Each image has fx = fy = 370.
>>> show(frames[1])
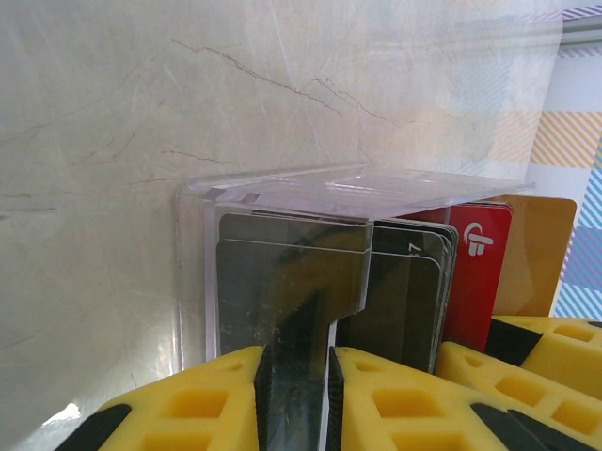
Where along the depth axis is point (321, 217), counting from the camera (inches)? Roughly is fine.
4 inches
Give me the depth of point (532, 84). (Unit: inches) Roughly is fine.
17 inches
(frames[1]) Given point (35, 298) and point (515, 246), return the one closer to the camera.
point (35, 298)
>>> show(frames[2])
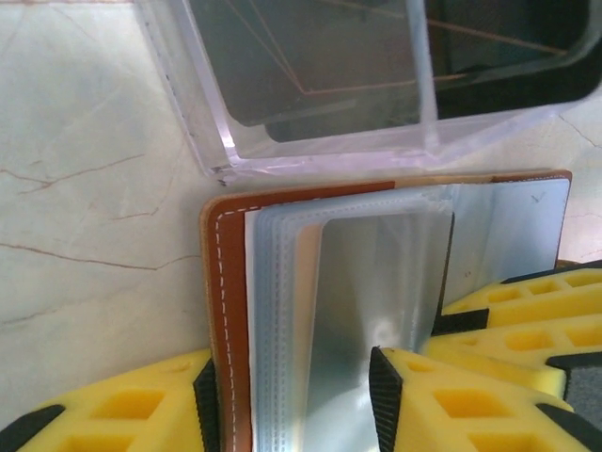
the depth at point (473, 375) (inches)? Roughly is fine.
3 inches
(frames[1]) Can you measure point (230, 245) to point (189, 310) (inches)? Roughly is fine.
1 inch
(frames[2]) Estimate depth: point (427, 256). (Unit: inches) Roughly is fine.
4 inches
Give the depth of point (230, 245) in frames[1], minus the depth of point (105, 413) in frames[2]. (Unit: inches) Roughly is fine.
1 inch
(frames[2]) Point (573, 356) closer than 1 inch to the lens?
no
